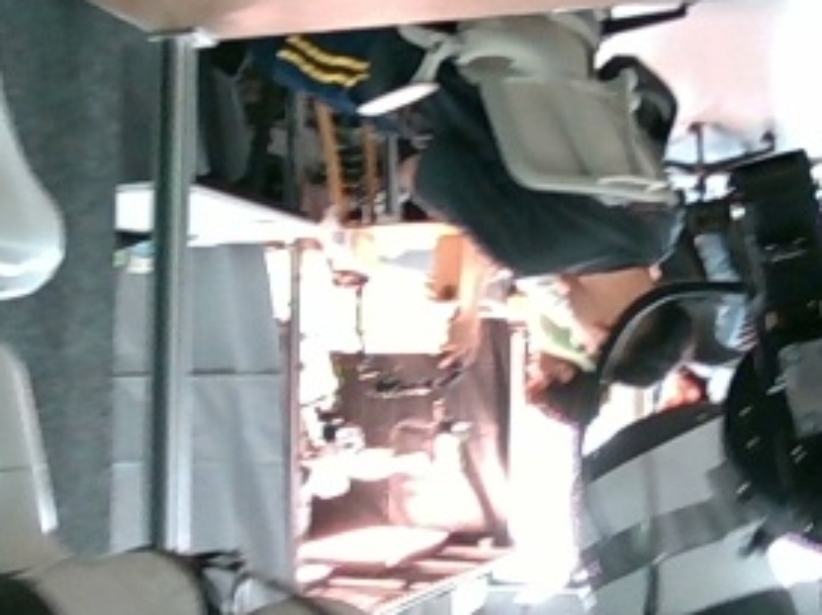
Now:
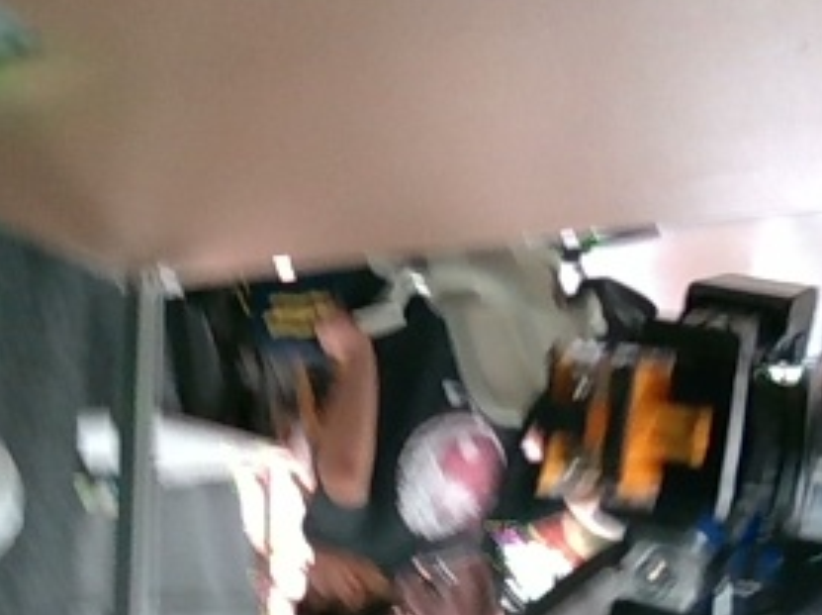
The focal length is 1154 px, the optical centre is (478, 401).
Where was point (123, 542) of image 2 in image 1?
[159, 302]
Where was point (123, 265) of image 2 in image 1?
[156, 18]
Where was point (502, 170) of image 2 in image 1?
out of view
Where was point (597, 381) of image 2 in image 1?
moved
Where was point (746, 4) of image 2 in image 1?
out of view
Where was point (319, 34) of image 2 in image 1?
out of view
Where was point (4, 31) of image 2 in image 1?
out of view
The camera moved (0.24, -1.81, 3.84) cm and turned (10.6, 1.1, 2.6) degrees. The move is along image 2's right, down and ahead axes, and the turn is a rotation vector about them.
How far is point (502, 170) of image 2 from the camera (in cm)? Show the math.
Same point in image 1: out of view, so can't triangulate
Depth by eye ≈ 119.4 cm
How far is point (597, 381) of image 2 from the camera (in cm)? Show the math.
Same point in image 1: it moved, so can't triangulate
Depth by eye ≈ 33.8 cm
